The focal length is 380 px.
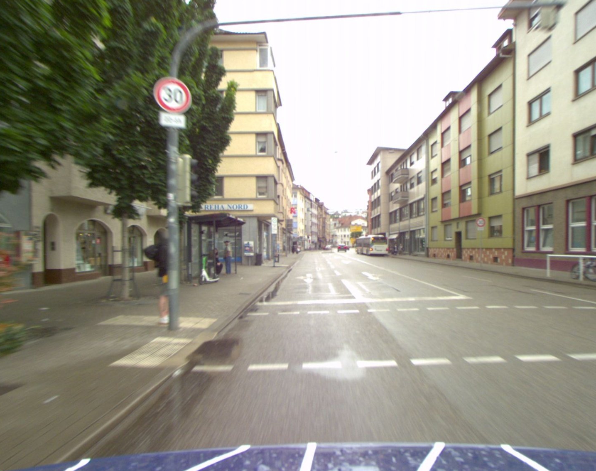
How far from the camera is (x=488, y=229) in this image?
27.2 m

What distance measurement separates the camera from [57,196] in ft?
43.8

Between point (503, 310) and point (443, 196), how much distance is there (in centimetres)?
2980

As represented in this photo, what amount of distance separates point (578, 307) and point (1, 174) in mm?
12486

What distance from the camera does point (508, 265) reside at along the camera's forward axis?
24.1 meters

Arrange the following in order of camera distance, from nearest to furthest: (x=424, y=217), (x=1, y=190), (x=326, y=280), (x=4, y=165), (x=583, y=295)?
(x=4, y=165) < (x=1, y=190) < (x=583, y=295) < (x=326, y=280) < (x=424, y=217)

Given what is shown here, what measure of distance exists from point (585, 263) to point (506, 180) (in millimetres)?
11188

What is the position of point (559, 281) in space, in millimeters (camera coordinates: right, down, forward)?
(11071, 1958, 15374)

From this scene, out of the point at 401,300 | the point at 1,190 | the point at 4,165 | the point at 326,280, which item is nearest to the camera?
the point at 4,165

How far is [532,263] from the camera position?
21445 mm

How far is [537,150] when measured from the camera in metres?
21.3

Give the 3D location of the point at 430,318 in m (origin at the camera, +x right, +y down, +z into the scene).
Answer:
(2.94, 1.84, 8.12)

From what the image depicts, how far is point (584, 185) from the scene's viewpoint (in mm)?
17344

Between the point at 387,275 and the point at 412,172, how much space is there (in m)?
33.7

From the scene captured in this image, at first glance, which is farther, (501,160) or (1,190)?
(501,160)

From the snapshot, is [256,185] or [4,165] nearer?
[4,165]

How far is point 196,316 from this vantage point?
28.8ft

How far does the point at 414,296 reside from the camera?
11.5 metres

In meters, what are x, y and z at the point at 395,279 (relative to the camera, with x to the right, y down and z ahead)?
(4.37, 1.99, 16.55)

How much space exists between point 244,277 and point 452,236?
85.1 ft

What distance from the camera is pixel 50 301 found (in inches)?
415

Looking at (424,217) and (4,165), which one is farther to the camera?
(424,217)

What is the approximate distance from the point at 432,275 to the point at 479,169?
45.3 feet
